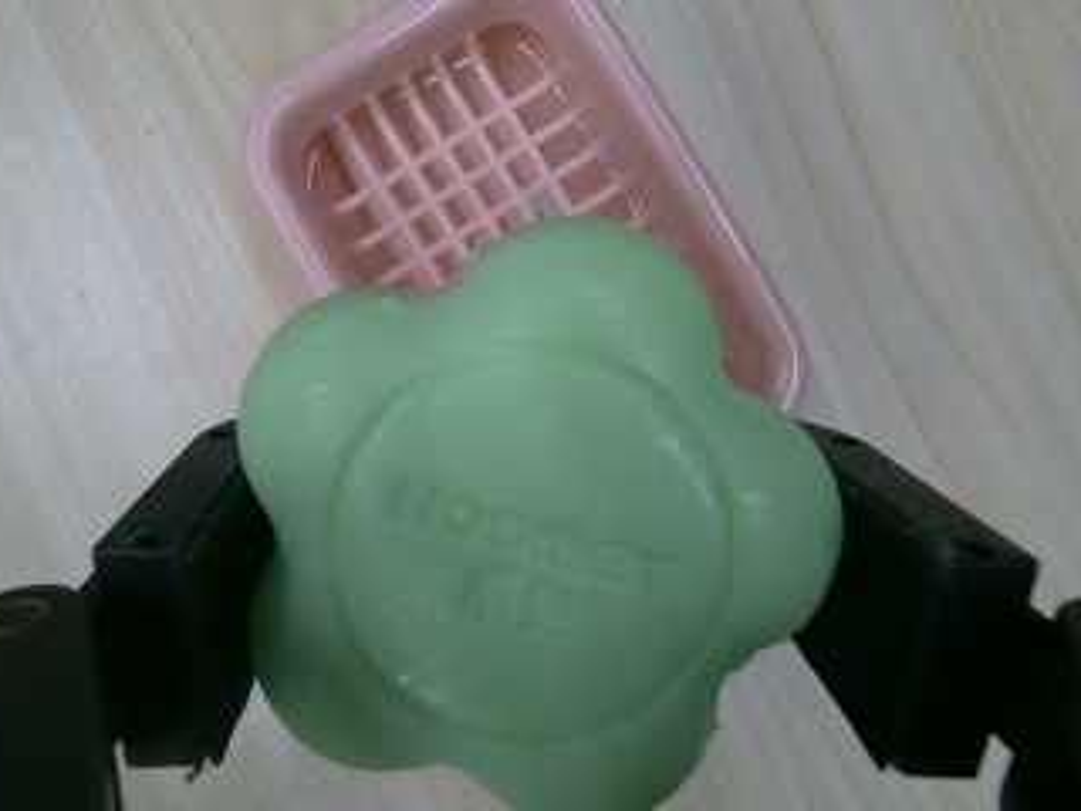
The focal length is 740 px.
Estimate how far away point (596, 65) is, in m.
0.157
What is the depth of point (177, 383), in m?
0.189
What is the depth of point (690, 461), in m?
0.068
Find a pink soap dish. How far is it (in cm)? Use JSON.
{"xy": [528, 160], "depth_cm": 17.2}
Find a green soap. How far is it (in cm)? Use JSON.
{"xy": [528, 522], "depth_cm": 6.9}
